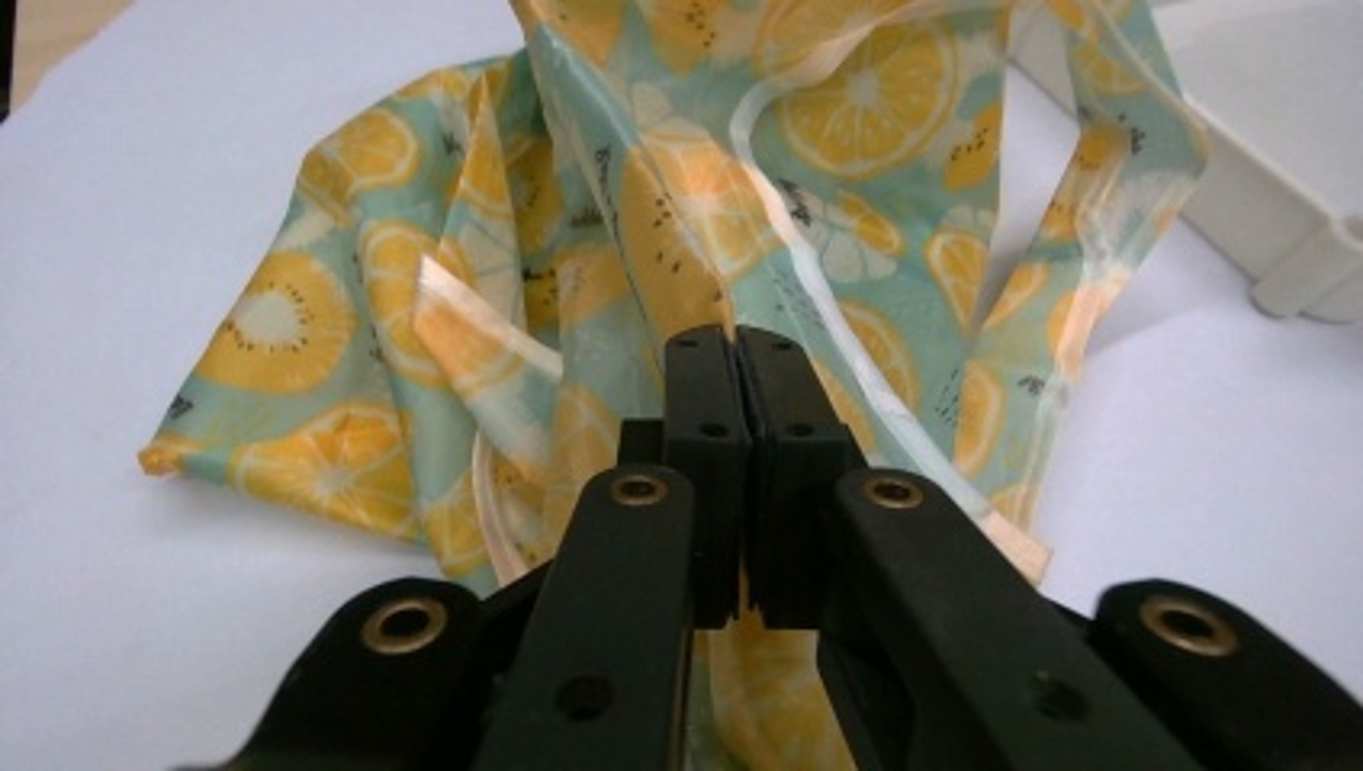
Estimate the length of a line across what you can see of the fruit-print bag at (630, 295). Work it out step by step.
True span ≈ 25.4 cm
Opposite edges: (242, 295), (1113, 295)
Apparent span = 1113 − 242 = 871 px
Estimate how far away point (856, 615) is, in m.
0.074
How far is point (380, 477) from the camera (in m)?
0.185
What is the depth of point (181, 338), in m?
0.218
